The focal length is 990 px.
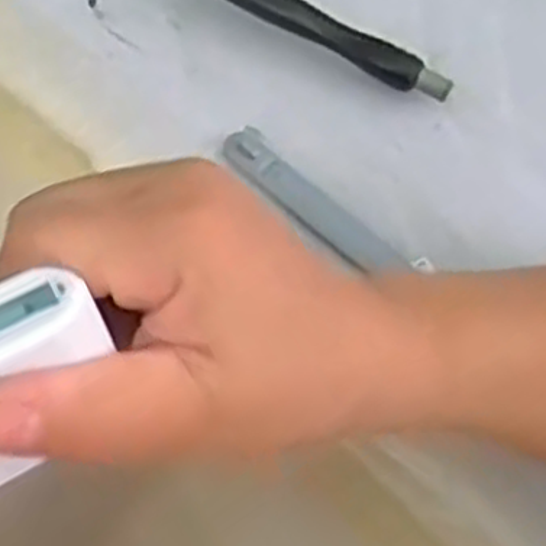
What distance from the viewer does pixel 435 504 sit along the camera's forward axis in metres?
0.366

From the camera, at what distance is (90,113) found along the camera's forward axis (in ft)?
1.359

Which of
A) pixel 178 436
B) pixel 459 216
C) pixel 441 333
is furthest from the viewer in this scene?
pixel 459 216

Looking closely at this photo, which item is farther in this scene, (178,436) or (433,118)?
(433,118)

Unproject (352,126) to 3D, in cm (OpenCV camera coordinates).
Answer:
(3.3, -6.1, 40.6)

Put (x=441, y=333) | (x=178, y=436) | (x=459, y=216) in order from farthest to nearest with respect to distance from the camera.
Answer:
(x=459, y=216) > (x=441, y=333) > (x=178, y=436)

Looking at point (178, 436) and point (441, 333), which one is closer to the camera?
point (178, 436)

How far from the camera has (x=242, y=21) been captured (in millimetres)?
415

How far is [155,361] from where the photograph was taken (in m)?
0.230

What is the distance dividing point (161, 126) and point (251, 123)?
38mm

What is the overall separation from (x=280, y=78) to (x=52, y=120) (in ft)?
0.320

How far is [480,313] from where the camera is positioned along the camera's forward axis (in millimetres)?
290

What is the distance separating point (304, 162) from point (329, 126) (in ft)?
0.060

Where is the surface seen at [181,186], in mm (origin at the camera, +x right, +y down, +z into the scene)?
(-22, -21, 243)

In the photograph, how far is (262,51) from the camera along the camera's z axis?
41.1 centimetres

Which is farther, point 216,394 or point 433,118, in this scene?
point 433,118

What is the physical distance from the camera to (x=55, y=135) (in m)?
0.409

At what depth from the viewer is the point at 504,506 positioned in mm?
367

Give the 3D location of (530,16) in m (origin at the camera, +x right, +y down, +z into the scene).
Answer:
(0.113, -0.112, 0.427)

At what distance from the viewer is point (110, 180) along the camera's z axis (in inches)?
9.99

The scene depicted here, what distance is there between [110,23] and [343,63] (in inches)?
4.16

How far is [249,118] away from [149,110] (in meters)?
0.043

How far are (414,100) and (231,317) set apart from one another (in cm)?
20.5
